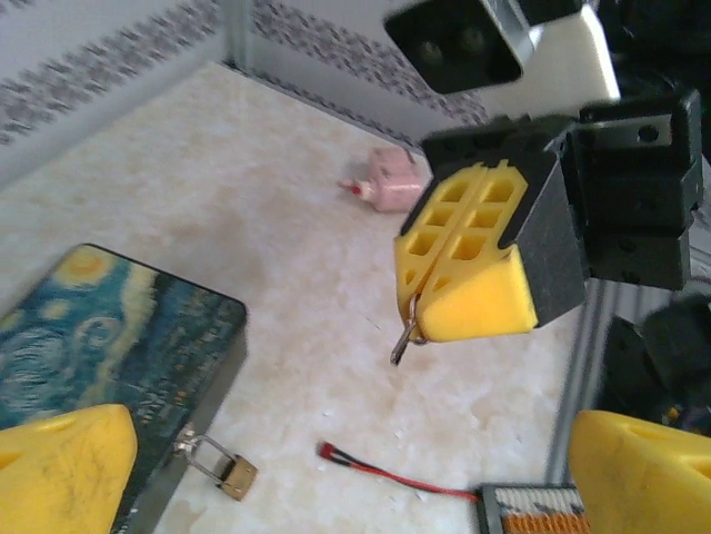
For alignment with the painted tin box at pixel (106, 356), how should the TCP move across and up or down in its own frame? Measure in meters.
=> left: 0.196 meters; down: 0.142 meters
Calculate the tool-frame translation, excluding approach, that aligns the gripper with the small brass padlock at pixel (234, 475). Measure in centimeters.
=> left: 9.8 centimeters; down: 24.5 centimeters
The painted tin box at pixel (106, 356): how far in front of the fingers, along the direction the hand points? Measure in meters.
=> 0.211 meters
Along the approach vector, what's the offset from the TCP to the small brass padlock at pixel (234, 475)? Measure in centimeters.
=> 18.4 centimeters
